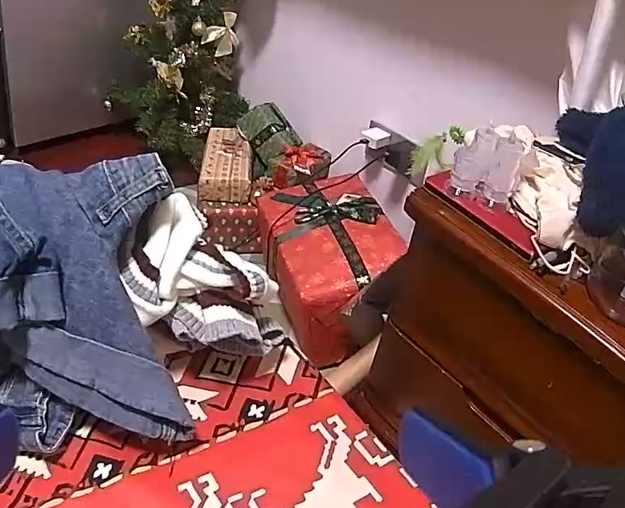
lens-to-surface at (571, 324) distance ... 639 millimetres
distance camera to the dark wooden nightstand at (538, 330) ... 690 millimetres
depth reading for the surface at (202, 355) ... 492 millimetres
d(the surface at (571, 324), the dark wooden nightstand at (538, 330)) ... 57 millimetres
